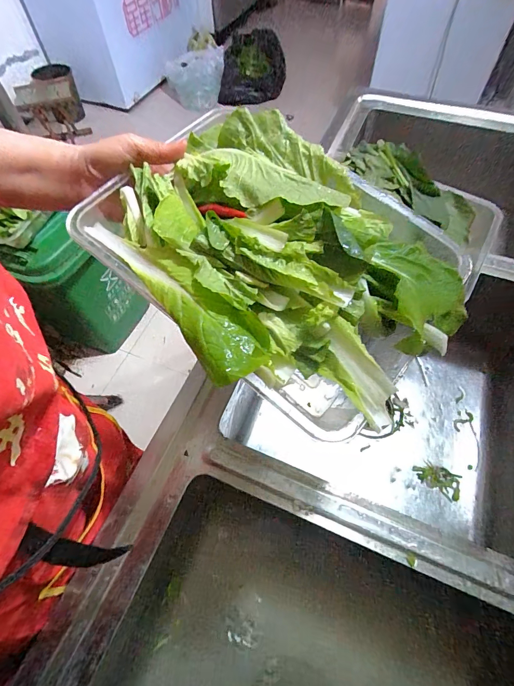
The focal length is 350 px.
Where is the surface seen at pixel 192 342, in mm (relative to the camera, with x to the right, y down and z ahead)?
(-48, -1, 258)

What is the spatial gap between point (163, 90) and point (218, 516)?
2.54 meters

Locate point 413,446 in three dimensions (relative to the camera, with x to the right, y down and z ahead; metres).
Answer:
(0.277, 0.183, 0.617)

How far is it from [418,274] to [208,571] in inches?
17.35

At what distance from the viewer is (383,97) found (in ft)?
2.71

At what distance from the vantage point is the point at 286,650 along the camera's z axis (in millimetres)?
447

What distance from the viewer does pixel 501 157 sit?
2.635 ft

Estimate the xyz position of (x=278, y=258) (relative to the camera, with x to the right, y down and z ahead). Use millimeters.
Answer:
(17, -68, 278)

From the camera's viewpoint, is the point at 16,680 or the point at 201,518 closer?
the point at 16,680

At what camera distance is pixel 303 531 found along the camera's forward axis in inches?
19.57

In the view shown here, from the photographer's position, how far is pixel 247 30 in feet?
6.83

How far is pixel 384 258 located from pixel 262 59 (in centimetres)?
248.7

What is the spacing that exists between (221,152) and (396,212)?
0.18m

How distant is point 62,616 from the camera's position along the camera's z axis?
0.34m

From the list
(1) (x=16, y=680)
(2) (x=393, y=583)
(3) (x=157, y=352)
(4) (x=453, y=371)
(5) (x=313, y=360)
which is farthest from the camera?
(3) (x=157, y=352)

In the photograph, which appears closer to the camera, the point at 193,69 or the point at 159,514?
the point at 159,514

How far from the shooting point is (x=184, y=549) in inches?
18.33

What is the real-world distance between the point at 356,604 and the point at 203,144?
598 millimetres

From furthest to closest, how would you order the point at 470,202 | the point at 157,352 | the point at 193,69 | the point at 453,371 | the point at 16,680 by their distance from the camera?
the point at 193,69 → the point at 157,352 → the point at 453,371 → the point at 470,202 → the point at 16,680

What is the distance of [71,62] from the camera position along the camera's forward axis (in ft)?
6.62

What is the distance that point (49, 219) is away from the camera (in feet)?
2.90

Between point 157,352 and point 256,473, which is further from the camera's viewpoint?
point 157,352

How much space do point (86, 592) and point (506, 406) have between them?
2.249 ft
